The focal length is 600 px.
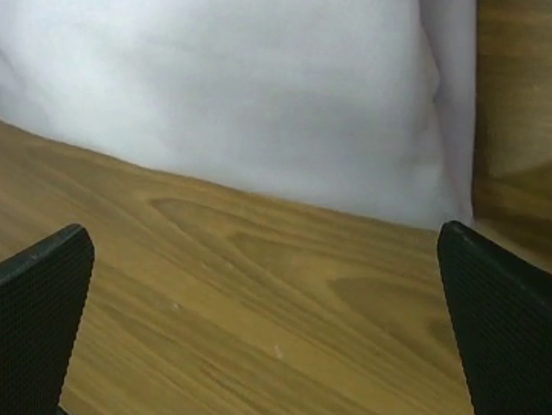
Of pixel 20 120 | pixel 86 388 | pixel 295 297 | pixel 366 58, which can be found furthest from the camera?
pixel 86 388

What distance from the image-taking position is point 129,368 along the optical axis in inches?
12.40

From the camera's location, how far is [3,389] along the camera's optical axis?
0.353ft

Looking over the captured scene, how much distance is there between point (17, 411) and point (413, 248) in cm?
11.0

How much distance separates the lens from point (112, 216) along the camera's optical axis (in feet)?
0.902

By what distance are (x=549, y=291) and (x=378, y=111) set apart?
2.19 inches

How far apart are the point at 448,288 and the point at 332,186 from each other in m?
0.040

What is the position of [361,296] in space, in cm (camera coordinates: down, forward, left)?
(2.8, 19.4, -2.7)

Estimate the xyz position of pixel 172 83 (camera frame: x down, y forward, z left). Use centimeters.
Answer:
(-3.5, 16.8, 2.9)

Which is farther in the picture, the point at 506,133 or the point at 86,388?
the point at 86,388

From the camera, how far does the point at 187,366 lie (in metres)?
0.277

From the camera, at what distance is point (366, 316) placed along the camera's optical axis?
196 millimetres

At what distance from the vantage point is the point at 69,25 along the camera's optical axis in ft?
0.599

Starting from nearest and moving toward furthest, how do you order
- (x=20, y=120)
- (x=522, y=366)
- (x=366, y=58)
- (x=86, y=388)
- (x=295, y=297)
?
(x=522, y=366)
(x=366, y=58)
(x=295, y=297)
(x=20, y=120)
(x=86, y=388)

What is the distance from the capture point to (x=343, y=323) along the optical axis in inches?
8.02

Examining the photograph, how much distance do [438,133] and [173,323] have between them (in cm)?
17.1

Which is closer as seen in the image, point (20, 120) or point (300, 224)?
point (300, 224)

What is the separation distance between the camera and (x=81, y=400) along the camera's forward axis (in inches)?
14.51

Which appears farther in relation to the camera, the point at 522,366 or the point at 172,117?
the point at 172,117

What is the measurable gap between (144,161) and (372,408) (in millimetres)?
113

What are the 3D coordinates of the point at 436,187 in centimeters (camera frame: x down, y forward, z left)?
(-0.5, 14.5, -3.9)

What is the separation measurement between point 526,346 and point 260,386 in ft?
0.537

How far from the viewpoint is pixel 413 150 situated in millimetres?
140
